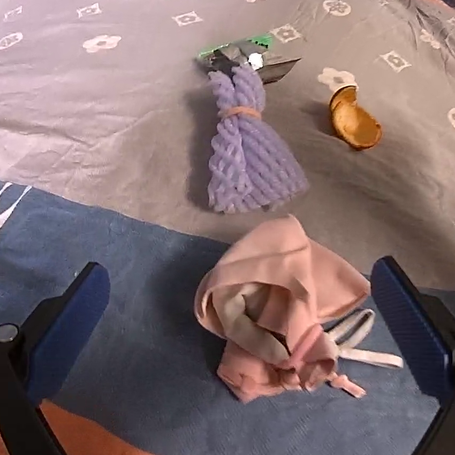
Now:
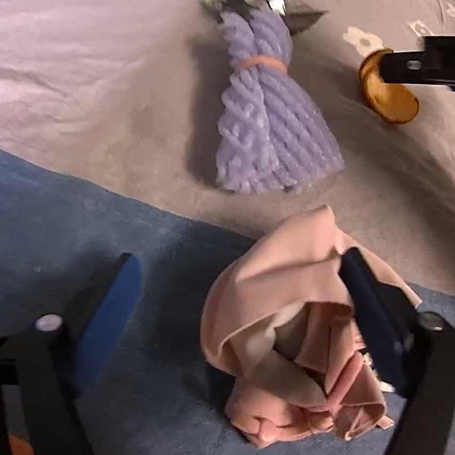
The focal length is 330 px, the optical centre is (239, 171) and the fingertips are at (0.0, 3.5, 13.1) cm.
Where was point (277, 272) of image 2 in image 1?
[241, 262]
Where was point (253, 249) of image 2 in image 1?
[228, 250]
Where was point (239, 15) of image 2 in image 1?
[223, 73]
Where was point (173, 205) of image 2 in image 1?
[177, 225]
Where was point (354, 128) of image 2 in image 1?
[323, 156]
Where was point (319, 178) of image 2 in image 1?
[289, 198]
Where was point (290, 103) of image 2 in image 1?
[262, 141]
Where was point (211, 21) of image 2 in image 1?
[203, 76]
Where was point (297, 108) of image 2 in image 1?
[267, 145]
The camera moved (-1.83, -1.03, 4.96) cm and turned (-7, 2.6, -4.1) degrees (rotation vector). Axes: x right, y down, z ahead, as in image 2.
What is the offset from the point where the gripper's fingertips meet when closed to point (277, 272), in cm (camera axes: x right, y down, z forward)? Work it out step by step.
Same point in image 1: (241, 262)
Lens distortion: small
Without the rotation = (241, 262) rotated by (7, -2.6, 4.1) degrees = (221, 219)
Disparity in x = 221 - 277 = -56 px
Pixels from centre = 221 - 239 = -18 px
Depth = (focal length × move right - pixels from centre × move ahead) / disparity = (330 × (-1.83) - (-18) × 4.96) / (-56) = (-603.9 - (-89.28)) / (-56) = -514.62 / (-56) = 9.2 cm
Right of the camera = (x - centre x) × depth / focal length = (277 - 239) × 9.2 / 330 = 1.1 cm
Down from the camera = (y - centre y) × depth / focal length = (272 - 171) × 9.2 / 330 = 2.8 cm
From the fingertips = (right, down, depth) - fingertips = (1.1, 2.8, 9.2) - (0.0, 3.5, 13.1) = (1.1, -0.7, -3.9) cm
Is that point where the fingertips would close? maybe
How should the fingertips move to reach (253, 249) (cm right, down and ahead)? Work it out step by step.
Same point in image 1: (228, 250)
Lens distortion: small
Without the rotation = (228, 250) rotated by (7, -2.6, 4.1) degrees = (209, 207)
Disparity in x = 209 - 253 = -44 px
Pixels from centre = 209 - 239 = -30 px
Depth = (focal length × move right - pixels from centre × move ahead) / disparity = (330 × (-1.83) - (-30) × 4.96) / (-44) = (-603.9 - (-148.8)) / (-44) = -455.1 / (-44) = 10.3 cm
Right of the camera = (x - centre x) × depth / focal length = (253 - 239) × 10.3 / 330 = 0.4 cm
Down from the camera = (y - centre y) × depth / focal length = (249 - 171) × 10.3 / 330 = 2.4 cm
From the fingertips = (right, down, depth) - fingertips = (0.4, 2.4, 10.3) - (0.0, 3.5, 13.1) = (0.4, -1.1, -2.8) cm
Is that point where the fingertips would close? maybe
